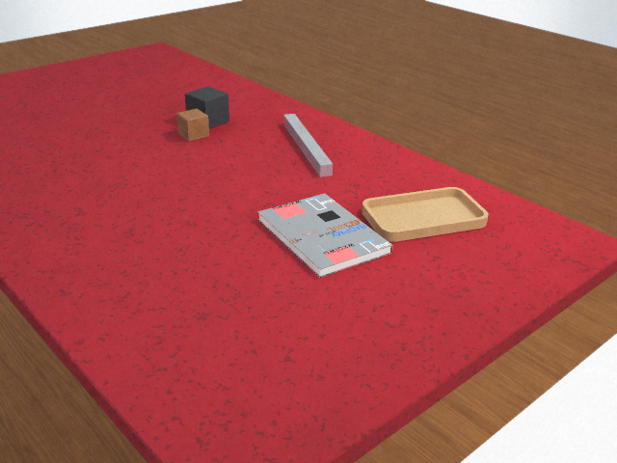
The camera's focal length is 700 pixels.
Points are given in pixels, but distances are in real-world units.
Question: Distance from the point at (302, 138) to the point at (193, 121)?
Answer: 8.3 inches.

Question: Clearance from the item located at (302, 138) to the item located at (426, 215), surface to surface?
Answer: 5.0 inches.

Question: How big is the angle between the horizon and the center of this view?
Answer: 31 deg.

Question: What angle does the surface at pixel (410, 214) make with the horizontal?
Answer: 0 deg.

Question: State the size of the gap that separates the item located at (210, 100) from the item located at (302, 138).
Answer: 4.4 inches.

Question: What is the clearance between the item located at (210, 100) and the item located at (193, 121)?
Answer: 0.3 inches.

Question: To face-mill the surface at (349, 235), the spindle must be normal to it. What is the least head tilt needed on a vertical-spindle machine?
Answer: 0 deg.

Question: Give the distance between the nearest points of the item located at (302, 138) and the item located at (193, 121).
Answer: 6.2 inches.

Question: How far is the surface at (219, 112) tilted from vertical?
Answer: 0 deg.

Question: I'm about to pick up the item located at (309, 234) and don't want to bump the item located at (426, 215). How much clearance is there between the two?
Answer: 0.4 inches.

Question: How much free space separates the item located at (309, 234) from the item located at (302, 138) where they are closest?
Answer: 3.4 inches.

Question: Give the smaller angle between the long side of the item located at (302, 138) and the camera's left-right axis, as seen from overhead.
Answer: 73 deg.

